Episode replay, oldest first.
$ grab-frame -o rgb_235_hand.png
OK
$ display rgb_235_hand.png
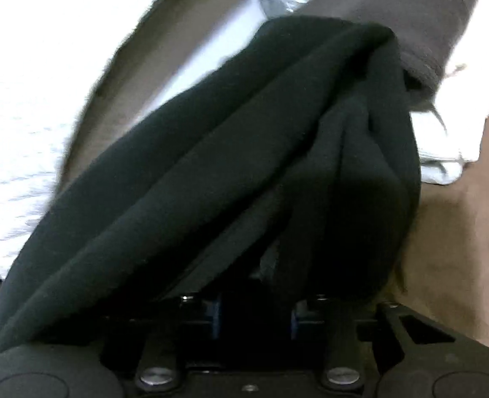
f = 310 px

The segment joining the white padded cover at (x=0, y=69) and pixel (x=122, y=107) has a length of 428 millimeters.
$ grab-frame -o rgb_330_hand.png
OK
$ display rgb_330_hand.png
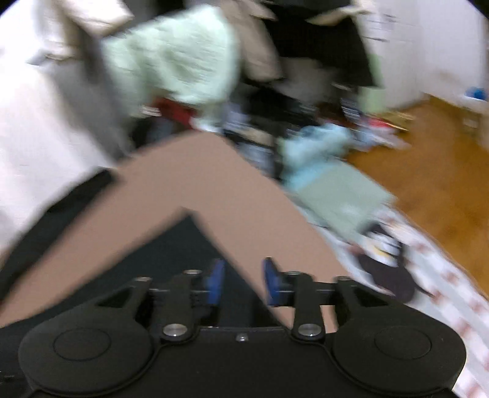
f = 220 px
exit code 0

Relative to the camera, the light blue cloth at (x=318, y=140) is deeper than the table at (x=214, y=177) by 542 millimeters.
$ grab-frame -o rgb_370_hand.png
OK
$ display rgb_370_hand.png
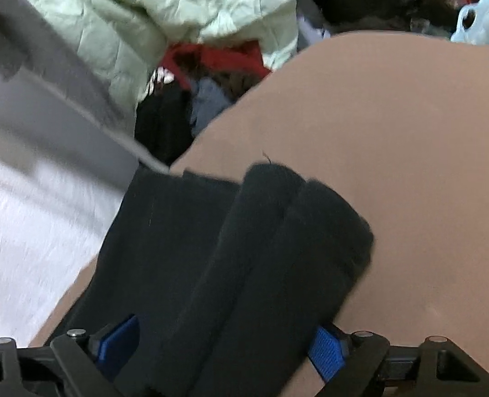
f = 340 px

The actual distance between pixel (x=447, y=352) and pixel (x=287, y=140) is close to 201 millimeters.
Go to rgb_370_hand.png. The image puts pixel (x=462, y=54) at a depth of 206 millimeters.
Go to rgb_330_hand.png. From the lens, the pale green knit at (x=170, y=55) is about 670 millimeters away.
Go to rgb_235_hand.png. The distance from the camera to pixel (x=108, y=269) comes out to 79 millimeters.
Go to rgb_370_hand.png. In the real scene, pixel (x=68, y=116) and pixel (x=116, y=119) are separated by 138 millimeters, point to point.
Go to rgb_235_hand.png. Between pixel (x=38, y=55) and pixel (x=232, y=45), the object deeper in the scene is pixel (x=232, y=45).
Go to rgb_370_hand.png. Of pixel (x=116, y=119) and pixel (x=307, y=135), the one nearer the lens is pixel (x=307, y=135).
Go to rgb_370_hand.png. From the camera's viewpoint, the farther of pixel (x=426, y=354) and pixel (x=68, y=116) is pixel (x=68, y=116).
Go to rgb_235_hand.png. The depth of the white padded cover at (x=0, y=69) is 656 millimeters.
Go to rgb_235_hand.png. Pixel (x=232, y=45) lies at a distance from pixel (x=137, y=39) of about 295 millimeters.
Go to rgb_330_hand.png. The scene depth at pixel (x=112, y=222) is 347 millimeters.
